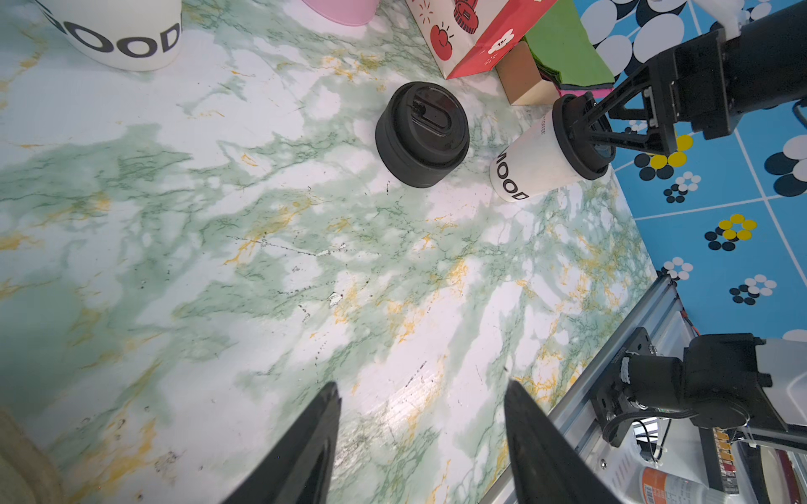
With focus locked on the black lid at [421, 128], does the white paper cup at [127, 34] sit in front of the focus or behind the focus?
in front of the focus

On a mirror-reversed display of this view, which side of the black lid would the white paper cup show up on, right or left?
right

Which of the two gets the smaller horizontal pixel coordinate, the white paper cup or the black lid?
the white paper cup

